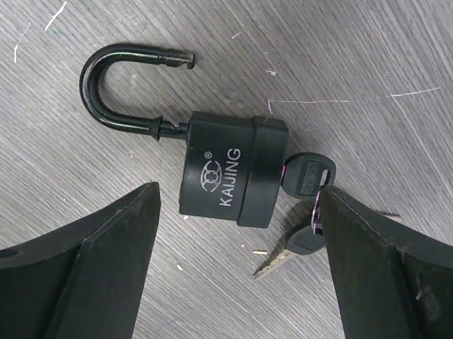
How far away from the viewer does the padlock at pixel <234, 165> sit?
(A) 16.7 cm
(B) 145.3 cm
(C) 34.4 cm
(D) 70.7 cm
(A) 16.7 cm
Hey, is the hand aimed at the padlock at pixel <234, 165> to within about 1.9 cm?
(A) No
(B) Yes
(B) Yes
